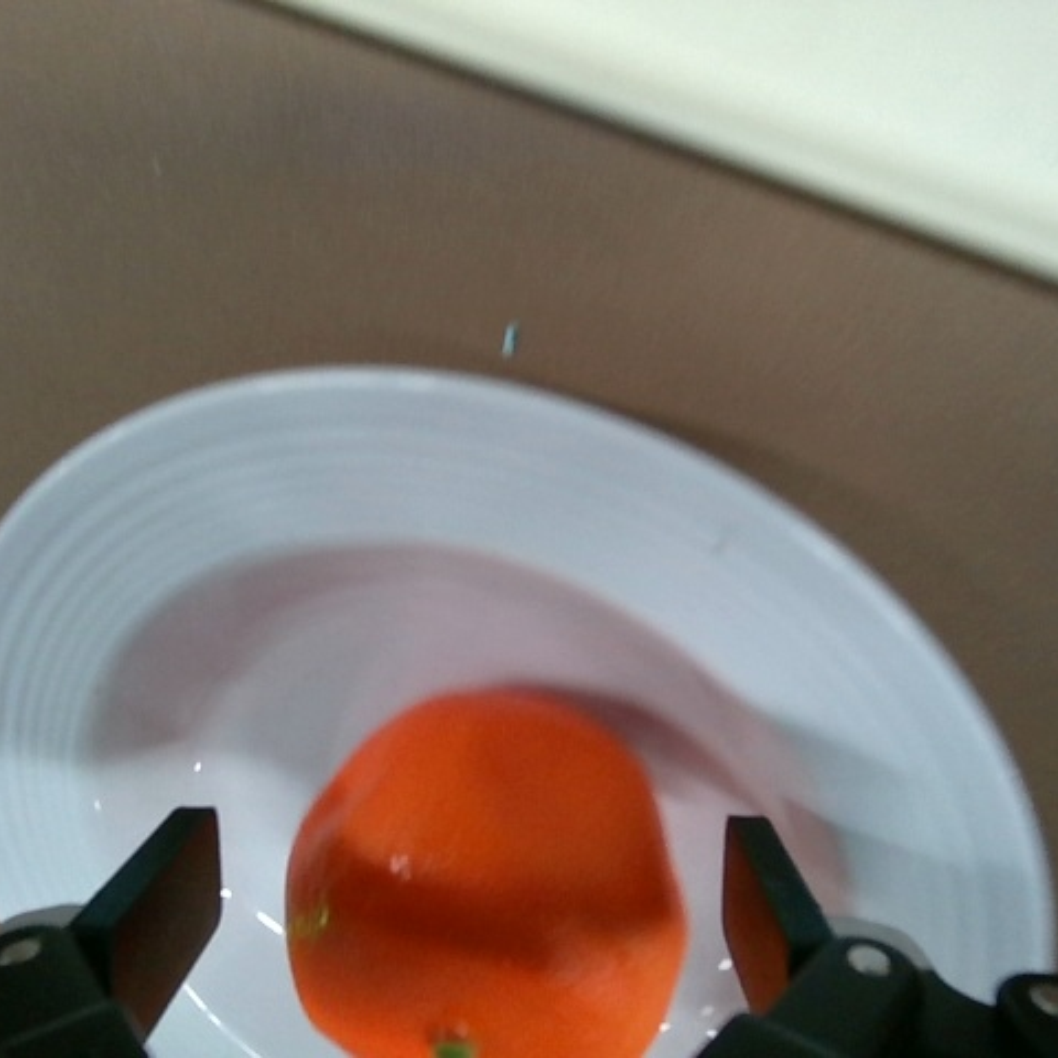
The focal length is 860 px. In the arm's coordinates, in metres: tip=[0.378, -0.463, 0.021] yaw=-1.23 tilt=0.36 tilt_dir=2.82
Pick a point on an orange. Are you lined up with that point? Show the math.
Orange: pixel (483, 904)
Going straight down, the gripper lands at: (473, 861)
Error right in the image ~ 0.009 m
Error up in the image ~ 0.013 m (as if seen from straight overhead; perspective puts the point's pixel below the landing spot)
Image right, in the arm's axes = (cos(yaw), sin(yaw)) = (cos(-1.23), sin(-1.23)) = (0.334, -0.942)
Image up, in the arm's axes = (-sin(yaw), cos(yaw)) = (0.942, 0.334)
Move = error right * image right + error up * image up = 0.009 * (0.334, -0.942) + 0.013 * (0.942, 0.334) = (0.015, -0.004) m
Goal = tip + move = (0.378, -0.463) + (0.015, -0.004) = (0.393, -0.467) m
Distance to move = sqrt(0.015**2 + (-0.004)**2) = 0.016 m
Lined up (within 0.02 m)? 0.016 < 0.02, so yes
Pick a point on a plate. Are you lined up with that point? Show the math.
Plate: pixel (283, 556)
Going straight down, the gripper lands at: (473, 861)
Error right in the image ~ -0.034 m
Error up in the image ~ 0.060 m
Image right, in the arm's axes = (cos(yaw), sin(yaw)) = (cos(-1.23), sin(-1.23)) = (0.334, -0.942)
Image up, in the arm's axes = (-sin(yaw), cos(yaw)) = (0.942, 0.334)
Move = error right * image right + error up * image up = -0.034 * (0.334, -0.942) + 0.060 * (0.942, 0.334) = (0.045, 0.052) m
Goal = tip + move = (0.378, -0.463) + (0.045, 0.052) = (0.423, -0.411) m
Distance to move = sqrt(0.045**2 + 0.052**2) = 0.069 m
Lined up (within 0.02 m)? 0.069 >= 0.02, so no
